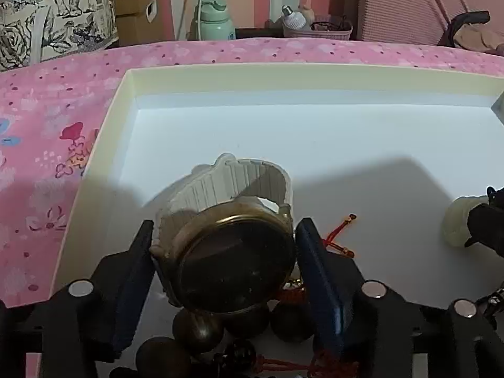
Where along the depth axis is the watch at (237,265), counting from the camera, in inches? 3.8 inches
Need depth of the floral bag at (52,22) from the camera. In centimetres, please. 47.0 centimetres
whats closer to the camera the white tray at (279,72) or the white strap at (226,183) the white strap
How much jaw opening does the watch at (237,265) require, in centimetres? 4.7 centimetres
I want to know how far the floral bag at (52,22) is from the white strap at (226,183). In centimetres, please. 49.1 centimetres
